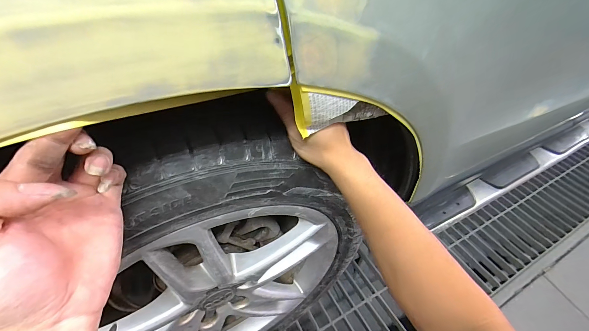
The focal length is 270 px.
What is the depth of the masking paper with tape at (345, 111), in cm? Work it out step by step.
Endpoints: (301, 135), (386, 111)
Physical size ≈ 9.3 cm
Size in the image = √((386 − 301)² + (135 − 111)²) = 88 px
Depth = focal length × physical size ÷ size in the image = 270 × 9.3 ÷ 88 = 28.5 cm
